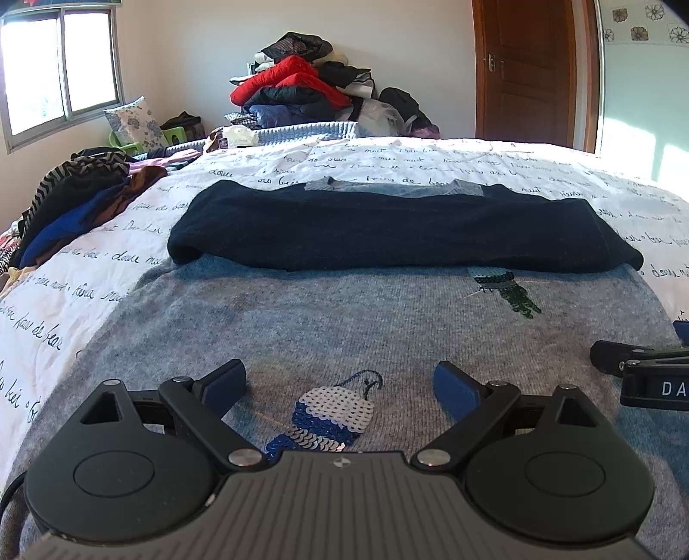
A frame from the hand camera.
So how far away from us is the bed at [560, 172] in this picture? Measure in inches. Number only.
17.6

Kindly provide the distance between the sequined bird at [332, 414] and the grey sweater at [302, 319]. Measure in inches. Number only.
2.6

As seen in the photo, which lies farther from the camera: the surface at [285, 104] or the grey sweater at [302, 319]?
surface at [285, 104]

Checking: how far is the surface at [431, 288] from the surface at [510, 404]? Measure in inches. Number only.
5.2

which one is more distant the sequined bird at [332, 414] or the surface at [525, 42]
surface at [525, 42]

